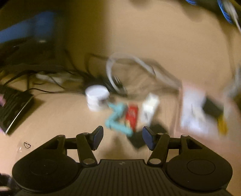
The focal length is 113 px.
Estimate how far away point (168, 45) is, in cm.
26.9
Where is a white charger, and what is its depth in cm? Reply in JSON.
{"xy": [148, 107], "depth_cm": 21.0}
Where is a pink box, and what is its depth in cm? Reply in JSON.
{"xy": [195, 109], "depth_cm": 25.3}
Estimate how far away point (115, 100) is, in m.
0.28
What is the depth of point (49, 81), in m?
0.36
